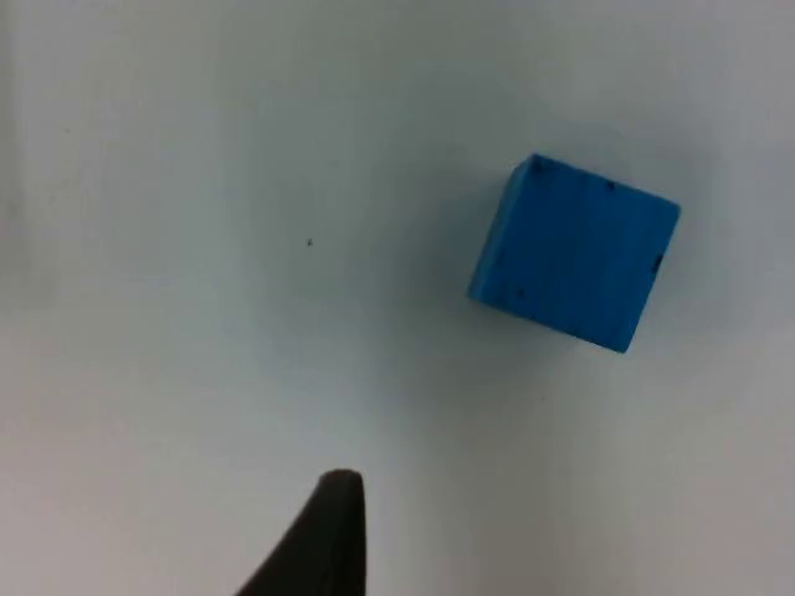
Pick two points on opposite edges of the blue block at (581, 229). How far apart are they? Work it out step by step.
True size ~ 4.8 cm
Edge pixels: (547, 324), (601, 177)
Size in the image = sqrt((601 - 547)**2 + (324 - 177)**2) = 157 px
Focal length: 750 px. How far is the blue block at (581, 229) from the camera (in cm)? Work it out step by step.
Depth = focal length * true size / size in the image = 750 * 4.8 / 157 = 22.9 cm
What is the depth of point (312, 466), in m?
0.290
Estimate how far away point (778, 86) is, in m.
0.282
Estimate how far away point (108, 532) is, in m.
0.292
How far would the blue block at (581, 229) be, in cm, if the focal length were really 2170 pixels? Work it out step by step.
Depth = focal length * true size / size in the image = 2170 * 4.8 / 157 = 66.3 cm
